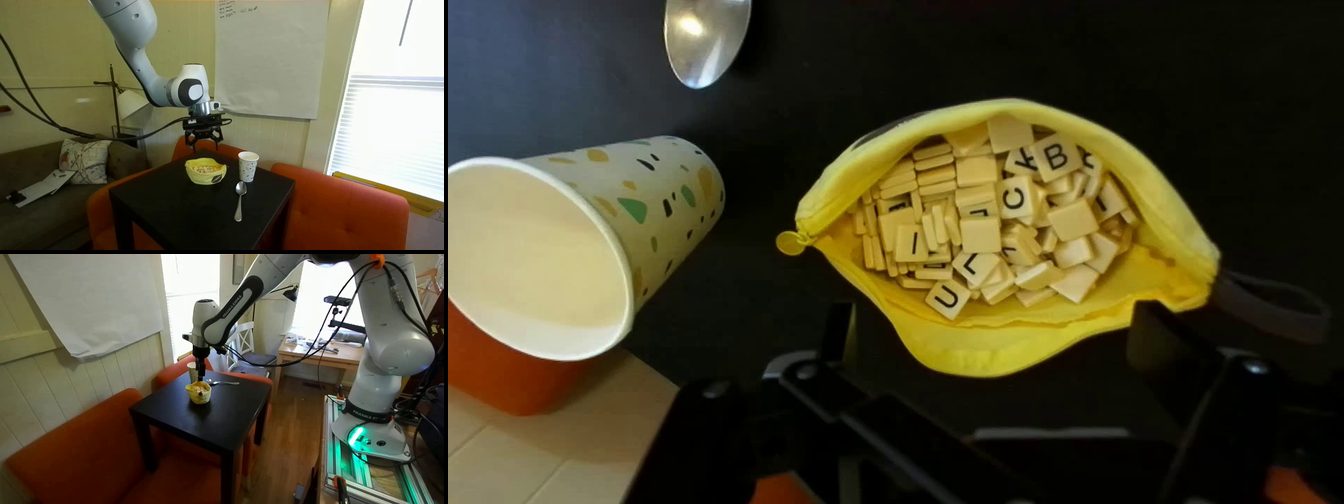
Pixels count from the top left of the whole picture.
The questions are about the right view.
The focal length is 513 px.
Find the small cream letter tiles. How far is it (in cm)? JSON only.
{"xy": [981, 233], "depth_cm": 24.8}
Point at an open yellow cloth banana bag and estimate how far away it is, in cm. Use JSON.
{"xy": [981, 354], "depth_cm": 25.1}
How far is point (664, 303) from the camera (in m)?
0.34
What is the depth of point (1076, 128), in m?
0.20
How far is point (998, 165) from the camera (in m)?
0.24
